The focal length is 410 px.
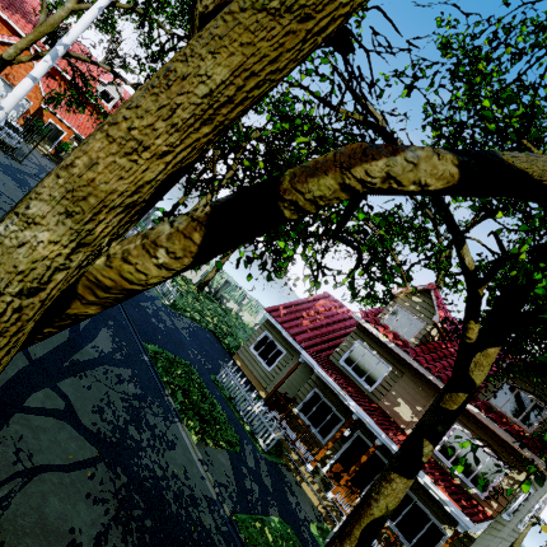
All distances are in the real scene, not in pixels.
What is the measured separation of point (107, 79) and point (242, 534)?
36.9m

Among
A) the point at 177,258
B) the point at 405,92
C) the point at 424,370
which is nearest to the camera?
the point at 177,258

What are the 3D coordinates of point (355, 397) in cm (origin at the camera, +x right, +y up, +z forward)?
(313, -482, 1712)

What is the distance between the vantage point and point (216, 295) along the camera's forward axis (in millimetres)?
36926

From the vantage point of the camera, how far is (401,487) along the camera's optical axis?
10376 millimetres

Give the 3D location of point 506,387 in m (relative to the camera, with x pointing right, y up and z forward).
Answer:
(8.36, -4.04, 16.37)

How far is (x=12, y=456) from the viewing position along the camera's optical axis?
6.43 m

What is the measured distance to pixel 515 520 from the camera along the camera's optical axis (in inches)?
705

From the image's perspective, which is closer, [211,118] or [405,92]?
[211,118]

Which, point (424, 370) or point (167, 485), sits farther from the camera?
point (424, 370)

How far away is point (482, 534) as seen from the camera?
15074 millimetres

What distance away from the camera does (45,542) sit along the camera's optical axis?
19.1ft

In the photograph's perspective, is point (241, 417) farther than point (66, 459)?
Yes

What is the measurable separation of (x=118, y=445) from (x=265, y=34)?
30.5 ft

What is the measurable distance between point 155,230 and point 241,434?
14.3m

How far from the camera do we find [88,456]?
7.91 metres

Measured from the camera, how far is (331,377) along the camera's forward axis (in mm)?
17465

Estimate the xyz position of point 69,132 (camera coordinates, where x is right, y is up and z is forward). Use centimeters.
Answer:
(-1803, 1240, 3312)

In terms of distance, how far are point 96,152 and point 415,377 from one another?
711 inches

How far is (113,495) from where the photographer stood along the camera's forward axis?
766cm

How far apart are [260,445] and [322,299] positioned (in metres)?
11.7

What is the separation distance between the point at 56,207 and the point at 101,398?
365 inches

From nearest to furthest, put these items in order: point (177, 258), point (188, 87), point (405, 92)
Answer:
point (188, 87)
point (177, 258)
point (405, 92)
